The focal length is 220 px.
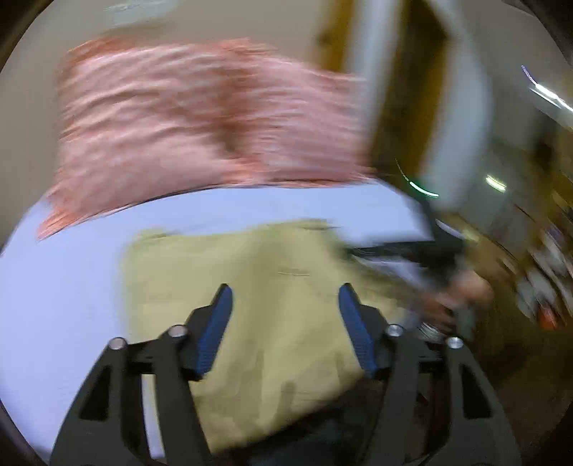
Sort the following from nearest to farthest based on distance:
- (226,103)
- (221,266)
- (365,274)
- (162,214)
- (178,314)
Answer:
(178,314)
(221,266)
(365,274)
(162,214)
(226,103)

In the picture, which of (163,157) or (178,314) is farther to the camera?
(163,157)

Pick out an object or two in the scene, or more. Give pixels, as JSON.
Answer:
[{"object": "pale lilac bed sheet", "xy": [64, 294]}, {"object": "khaki pants", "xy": [273, 315]}]

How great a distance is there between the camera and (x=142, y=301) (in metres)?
0.206

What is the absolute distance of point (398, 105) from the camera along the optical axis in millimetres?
1519

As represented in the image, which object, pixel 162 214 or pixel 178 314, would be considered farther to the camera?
pixel 162 214

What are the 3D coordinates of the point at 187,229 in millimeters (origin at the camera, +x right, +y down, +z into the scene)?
(-164, -8, 340)

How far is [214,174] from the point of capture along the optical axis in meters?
0.467

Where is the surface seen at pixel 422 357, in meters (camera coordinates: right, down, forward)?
(0.049, 0.045, 0.060)

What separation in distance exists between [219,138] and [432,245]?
56.6 cm

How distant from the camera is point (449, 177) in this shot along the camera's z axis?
1980 millimetres

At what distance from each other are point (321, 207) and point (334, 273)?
0.248 meters

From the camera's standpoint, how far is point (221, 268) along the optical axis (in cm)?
25.4

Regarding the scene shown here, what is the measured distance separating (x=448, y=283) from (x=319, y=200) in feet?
1.222

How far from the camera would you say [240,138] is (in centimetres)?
57.9

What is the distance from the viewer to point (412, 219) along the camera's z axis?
0.563 meters

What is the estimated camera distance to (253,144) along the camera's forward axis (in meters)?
0.550

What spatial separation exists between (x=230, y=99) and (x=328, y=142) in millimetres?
297
